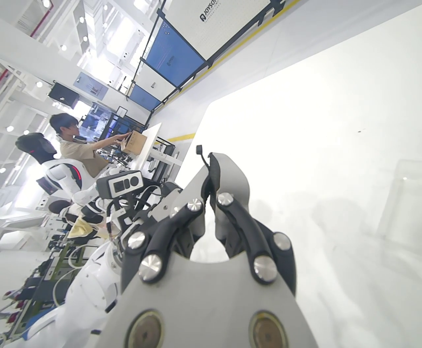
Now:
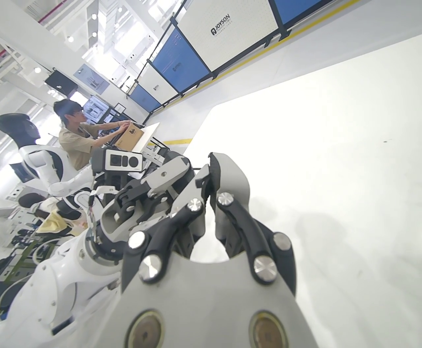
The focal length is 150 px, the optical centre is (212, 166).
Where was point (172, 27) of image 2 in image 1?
[160, 19]
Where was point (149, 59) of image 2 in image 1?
[142, 57]
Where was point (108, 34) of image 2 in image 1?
[98, 36]
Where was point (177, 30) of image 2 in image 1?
[166, 22]
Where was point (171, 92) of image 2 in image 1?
[168, 88]
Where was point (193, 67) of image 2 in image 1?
[187, 58]
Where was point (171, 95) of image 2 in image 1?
[169, 90]
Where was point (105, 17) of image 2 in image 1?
[92, 18]
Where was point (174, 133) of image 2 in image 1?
[177, 129]
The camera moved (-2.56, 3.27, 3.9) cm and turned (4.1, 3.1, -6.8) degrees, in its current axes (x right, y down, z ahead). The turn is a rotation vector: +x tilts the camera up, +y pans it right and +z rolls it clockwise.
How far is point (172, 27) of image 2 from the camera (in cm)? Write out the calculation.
Match in image 1: (160, 19)
Lens distortion: small
Without the rotation = (160, 19) rotated by (-4.1, -3.1, 6.8) degrees = (171, 31)
Parallax in y = 31 - 27 = 4 px, too small to triangulate
Depth ≈ 244.0 cm
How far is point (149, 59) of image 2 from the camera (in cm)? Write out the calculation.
Match in image 1: (142, 57)
Lens distortion: small
Without the rotation = (142, 57) rotated by (-4.1, -3.1, 6.8) degrees = (148, 63)
Parallax in y = 63 - 59 = 4 px, too small to triangulate
Depth ≈ 321.8 cm
